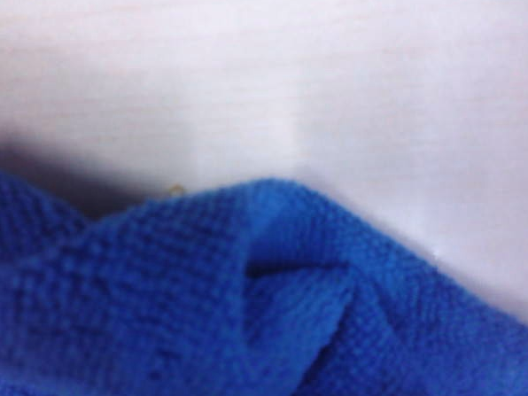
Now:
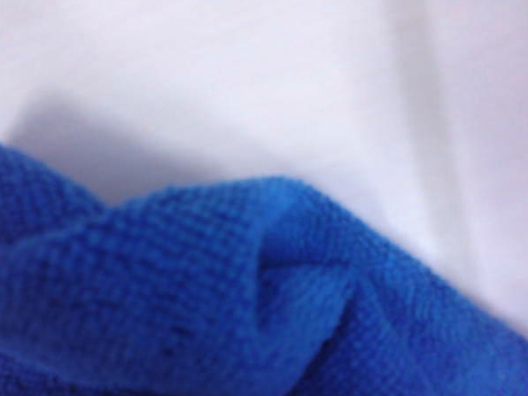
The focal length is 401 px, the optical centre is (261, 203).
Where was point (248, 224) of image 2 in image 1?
moved
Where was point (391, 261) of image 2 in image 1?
moved
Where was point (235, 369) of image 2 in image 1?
moved
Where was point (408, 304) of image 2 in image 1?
moved
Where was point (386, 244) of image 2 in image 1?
moved
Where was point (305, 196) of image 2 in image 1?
moved
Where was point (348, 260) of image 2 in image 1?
moved
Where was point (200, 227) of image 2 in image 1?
moved
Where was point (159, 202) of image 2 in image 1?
moved
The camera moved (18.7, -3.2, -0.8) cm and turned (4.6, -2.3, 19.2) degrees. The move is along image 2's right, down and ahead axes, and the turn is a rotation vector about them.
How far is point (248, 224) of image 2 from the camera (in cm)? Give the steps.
Same point in image 1: it moved, so can't triangulate
Estimated depth ~ 8.0 cm
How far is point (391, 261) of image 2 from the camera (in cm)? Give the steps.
Same point in image 1: it moved, so can't triangulate
Estimated depth ~ 9.8 cm
